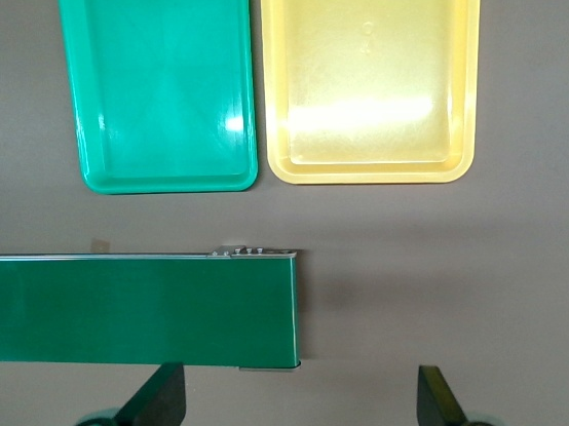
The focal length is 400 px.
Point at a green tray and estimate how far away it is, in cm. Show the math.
Pixel: (158, 53)
Edge pixels: (71, 90), (250, 81)
Apparent span = sqrt((250 - 71)^2 + (90 - 81)^2) = 179 px
Actual span: about 24.9 cm
Depth = focal length * actual span / apparent span = 400 * 24.9 / 179 = 55.6 cm
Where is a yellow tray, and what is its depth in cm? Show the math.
Pixel: (371, 62)
Edge pixels: (265, 83), (476, 83)
Apparent span = 476 - 265 = 211 px
Actual span: about 26.7 cm
Depth = focal length * actual span / apparent span = 400 * 26.7 / 211 = 50.6 cm
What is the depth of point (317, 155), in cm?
54.6
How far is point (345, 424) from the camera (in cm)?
61.0
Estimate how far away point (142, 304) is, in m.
0.528
